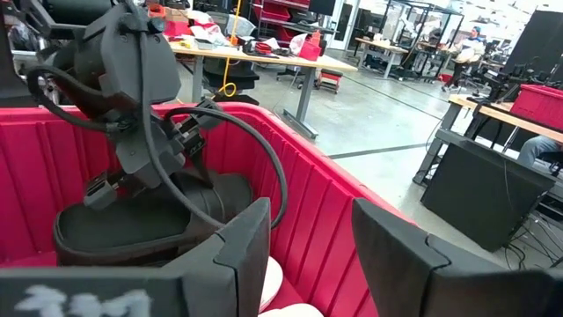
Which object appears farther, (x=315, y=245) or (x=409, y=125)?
(x=409, y=125)

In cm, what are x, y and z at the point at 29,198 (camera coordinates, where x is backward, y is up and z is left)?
(-32.1, -4.4, 28.9)

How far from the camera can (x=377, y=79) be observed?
19.366 feet

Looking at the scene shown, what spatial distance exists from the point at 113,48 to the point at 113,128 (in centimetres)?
9.1

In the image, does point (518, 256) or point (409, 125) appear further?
point (409, 125)

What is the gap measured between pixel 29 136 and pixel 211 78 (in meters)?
2.391

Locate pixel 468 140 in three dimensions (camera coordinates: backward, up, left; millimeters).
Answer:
(-2106, 145, -1383)

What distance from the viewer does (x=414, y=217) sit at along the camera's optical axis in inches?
84.47

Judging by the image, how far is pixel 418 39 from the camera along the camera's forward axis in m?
5.498

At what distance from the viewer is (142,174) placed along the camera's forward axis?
27.1cm

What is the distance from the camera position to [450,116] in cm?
220.4

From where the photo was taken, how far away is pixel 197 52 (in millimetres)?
2031

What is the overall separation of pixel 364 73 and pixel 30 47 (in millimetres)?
5653

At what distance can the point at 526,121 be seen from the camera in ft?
6.004

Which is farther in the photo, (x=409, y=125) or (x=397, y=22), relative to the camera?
(x=397, y=22)

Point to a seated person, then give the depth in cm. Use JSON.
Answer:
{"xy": [537, 151], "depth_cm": 198.5}

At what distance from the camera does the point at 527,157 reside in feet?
6.546

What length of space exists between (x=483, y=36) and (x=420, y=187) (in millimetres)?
4390
